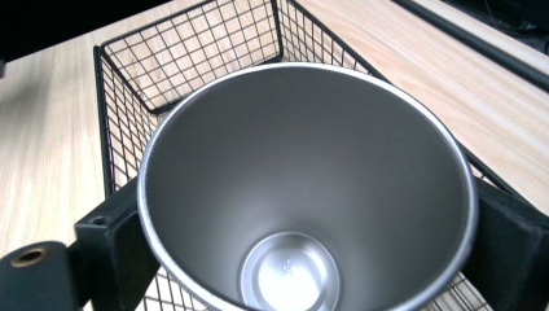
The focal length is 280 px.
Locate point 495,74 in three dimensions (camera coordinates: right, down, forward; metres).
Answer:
(0.186, -0.068, 0.235)

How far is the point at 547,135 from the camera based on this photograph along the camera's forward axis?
196 mm

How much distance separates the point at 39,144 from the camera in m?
0.278

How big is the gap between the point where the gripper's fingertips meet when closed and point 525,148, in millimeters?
184

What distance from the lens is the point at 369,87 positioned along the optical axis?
0.265ft

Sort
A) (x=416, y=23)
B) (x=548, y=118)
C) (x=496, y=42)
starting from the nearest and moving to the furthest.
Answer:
(x=548, y=118) → (x=496, y=42) → (x=416, y=23)

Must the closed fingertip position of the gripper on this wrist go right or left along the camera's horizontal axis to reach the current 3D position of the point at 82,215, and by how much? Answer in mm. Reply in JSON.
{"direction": "left", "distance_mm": 160}

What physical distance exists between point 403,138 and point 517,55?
0.834ft

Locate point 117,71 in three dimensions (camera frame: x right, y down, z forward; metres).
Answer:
(-0.128, -0.068, 0.228)

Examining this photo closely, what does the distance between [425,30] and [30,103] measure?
0.439 m

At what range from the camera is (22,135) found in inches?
11.41

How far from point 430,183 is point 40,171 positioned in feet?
1.027

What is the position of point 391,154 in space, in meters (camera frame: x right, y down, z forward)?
(0.036, 0.000, 0.085)

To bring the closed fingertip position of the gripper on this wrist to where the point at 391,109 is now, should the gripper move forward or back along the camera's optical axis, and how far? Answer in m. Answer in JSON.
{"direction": "back", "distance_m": 0.033}

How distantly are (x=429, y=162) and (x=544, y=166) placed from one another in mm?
176

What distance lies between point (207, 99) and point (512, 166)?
21.0 cm

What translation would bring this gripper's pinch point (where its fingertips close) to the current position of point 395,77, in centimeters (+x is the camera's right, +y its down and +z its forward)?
(10.0, -7.7, 13.9)

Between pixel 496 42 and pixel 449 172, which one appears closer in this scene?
pixel 449 172

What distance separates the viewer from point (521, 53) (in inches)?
9.62

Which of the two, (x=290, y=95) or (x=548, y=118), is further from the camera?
(x=548, y=118)

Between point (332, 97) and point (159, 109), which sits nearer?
point (332, 97)

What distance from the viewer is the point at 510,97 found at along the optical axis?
219mm

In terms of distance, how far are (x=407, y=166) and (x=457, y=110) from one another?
17.9 centimetres

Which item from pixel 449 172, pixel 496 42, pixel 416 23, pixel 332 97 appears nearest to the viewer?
pixel 449 172

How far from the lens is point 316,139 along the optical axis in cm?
9.9

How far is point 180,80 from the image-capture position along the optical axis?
0.300 meters

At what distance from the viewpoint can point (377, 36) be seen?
288 mm
